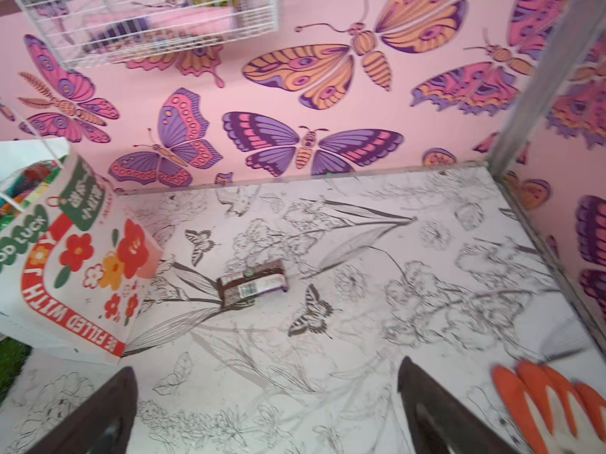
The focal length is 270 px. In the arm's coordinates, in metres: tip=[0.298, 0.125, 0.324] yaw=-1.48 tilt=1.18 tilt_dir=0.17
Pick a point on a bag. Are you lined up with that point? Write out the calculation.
Bag: at (52, 284)
Spot straight below the gripper: (314, 445)
Error right in the image ≈ -0.277 m
Error up in the image ≈ 0.137 m
Image right, in the arm's axes = (cos(yaw), sin(yaw)) = (cos(-1.48), sin(-1.48)) = (0.091, -0.996)
Image up, in the arm's axes = (-sin(yaw), cos(yaw)) = (0.996, 0.091)
Move = error right × image right + error up × image up = -0.277 × (0.091, -0.996) + 0.137 × (0.996, 0.091) = (0.111, 0.288) m
New position = tip + move = (0.298, 0.125) + (0.111, 0.288) = (0.409, 0.413) m
Length of the move = √(0.111² + 0.288²) = 0.309 m
Lined up (within 0.02 m)? 0.309 ≥ 0.02, so no
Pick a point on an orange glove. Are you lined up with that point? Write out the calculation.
Orange glove: at (566, 420)
Spot straight below the gripper: (314, 445)
Error right in the image ≈ 0.277 m
Error up in the image ≈ 0.013 m
Image right, in the arm's axes = (cos(yaw), sin(yaw)) = (cos(-1.48), sin(-1.48)) = (0.091, -0.996)
Image up, in the arm's axes = (-sin(yaw), cos(yaw)) = (0.996, 0.091)
Move = error right × image right + error up × image up = 0.277 × (0.091, -0.996) + 0.013 × (0.996, 0.091) = (0.038, -0.275) m
New position = tip + move = (0.298, 0.125) + (0.038, -0.275) = (0.336, -0.150) m
Length of the move = √(0.038² + (-0.275)²) = 0.278 m
Lined up (within 0.02 m)? 0.278 ≥ 0.02, so no
